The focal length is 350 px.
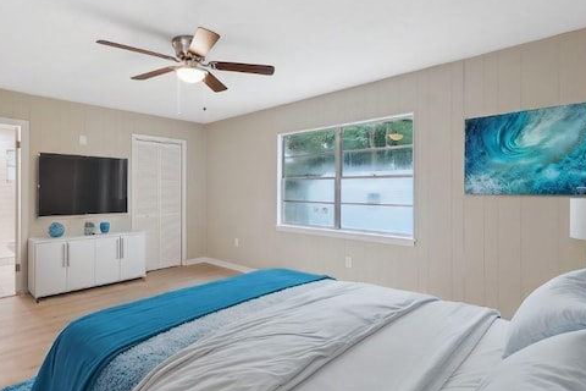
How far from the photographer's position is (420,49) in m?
3.03

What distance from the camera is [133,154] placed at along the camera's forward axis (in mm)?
5328

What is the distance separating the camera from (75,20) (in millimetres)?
2437

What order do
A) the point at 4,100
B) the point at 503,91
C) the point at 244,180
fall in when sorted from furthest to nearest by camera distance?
the point at 244,180, the point at 4,100, the point at 503,91

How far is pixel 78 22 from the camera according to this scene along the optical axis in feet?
8.12

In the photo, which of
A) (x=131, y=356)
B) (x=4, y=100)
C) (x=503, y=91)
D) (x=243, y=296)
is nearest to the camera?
(x=131, y=356)

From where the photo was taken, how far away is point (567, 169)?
9.09 ft

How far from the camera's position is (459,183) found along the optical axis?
334cm

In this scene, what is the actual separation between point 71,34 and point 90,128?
250cm

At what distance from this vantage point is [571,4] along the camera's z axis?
232 cm

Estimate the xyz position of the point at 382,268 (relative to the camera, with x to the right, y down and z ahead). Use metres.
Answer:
(0.98, 0.79, 3.91)

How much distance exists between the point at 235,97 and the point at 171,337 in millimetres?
3486

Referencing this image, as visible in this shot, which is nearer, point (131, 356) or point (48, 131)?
point (131, 356)

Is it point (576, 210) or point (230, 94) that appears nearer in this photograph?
point (576, 210)

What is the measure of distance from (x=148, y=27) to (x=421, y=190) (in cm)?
287

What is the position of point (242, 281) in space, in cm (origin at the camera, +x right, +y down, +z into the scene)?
(-35, 60, 247)

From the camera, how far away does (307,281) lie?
254 centimetres

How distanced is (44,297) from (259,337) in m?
3.99

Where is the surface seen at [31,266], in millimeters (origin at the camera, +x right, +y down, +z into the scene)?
(-3150, 856, 4195)

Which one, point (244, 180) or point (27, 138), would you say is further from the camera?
point (244, 180)

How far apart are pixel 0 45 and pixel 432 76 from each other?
12.7 feet

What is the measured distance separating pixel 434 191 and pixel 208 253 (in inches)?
163

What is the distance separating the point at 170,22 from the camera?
251 centimetres
